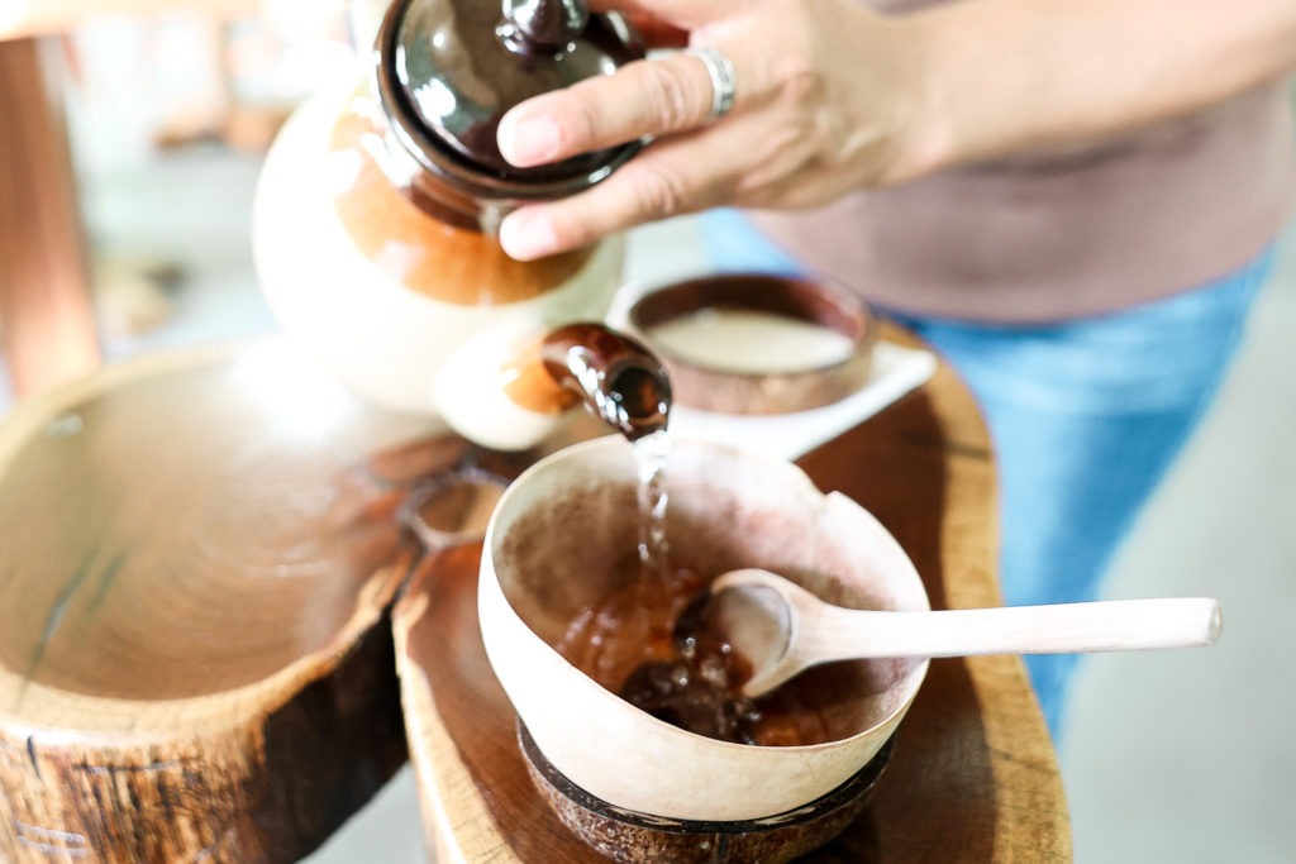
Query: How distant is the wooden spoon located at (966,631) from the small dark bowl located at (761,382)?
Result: ~18.2 cm.
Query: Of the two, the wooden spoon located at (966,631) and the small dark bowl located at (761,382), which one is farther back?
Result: The small dark bowl.
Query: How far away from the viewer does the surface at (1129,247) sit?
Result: ~63.1 cm.
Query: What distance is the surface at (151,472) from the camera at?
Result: ~55.1 cm.
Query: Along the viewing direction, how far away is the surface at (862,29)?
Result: ~51.2 cm.
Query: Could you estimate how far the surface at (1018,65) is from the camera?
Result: ~55.0 cm.
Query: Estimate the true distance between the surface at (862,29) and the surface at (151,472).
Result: ~29.5 cm.
